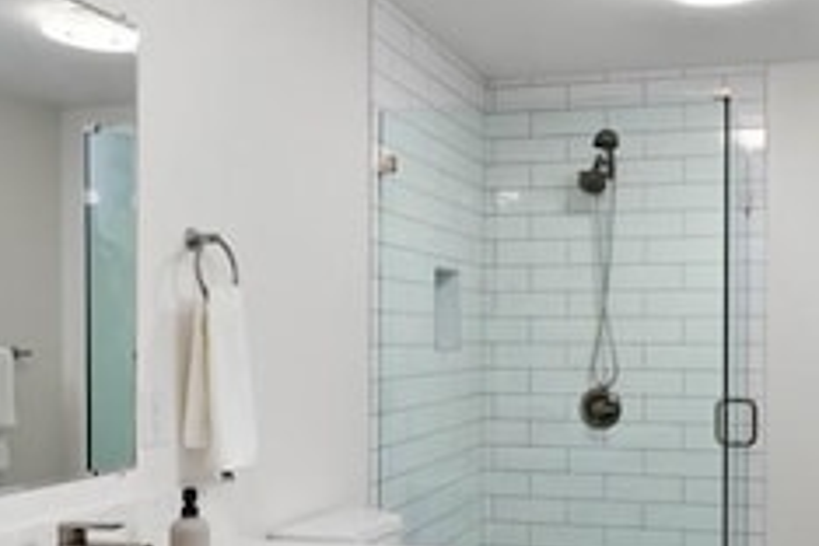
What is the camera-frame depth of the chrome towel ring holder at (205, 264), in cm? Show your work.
Edge pixels: (208, 229), (208, 298)
Real size across the view ~ 15.6 cm
Apparent size = 298 - 229 = 69 px
Focal length ~ 1060 px
Depth = focal length * real size / apparent size = 1060 * 15.6 / 69 = 239.7 cm
